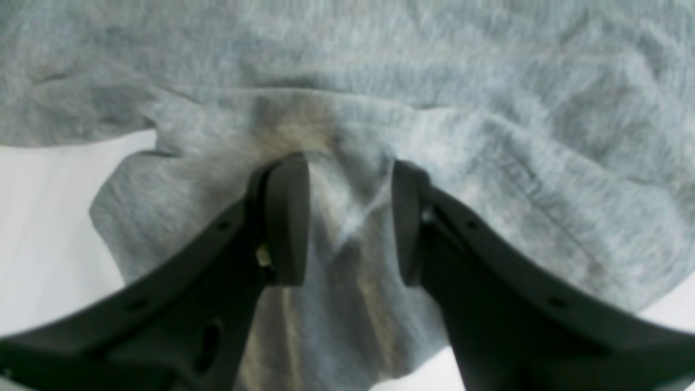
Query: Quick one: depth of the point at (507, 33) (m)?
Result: 0.140 m from the camera.
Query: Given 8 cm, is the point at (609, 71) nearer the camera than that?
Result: No
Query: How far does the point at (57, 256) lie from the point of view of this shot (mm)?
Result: Approximately 170 mm.
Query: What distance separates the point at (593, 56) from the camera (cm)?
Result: Looks like 13.1 cm.
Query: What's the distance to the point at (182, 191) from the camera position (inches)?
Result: I'd estimate 5.2 in.
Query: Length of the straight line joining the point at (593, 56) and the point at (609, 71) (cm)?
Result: Close to 1.0 cm.
